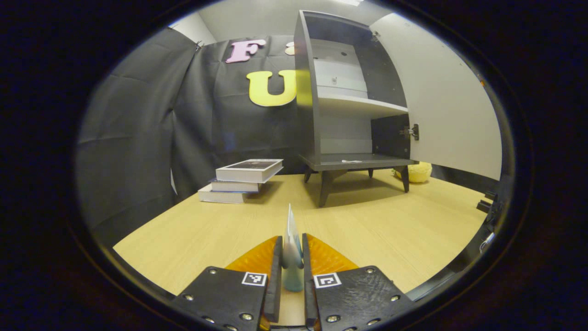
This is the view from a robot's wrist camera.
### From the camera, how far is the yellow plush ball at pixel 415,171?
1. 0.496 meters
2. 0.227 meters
1

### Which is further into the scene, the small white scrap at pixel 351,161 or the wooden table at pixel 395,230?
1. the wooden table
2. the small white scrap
2

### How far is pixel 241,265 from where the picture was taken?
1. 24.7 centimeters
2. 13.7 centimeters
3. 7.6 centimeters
3

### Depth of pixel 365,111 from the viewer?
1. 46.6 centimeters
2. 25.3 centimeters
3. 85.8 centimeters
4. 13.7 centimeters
1

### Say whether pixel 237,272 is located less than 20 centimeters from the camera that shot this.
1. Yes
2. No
1

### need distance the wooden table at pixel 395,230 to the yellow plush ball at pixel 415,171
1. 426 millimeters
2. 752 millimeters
1

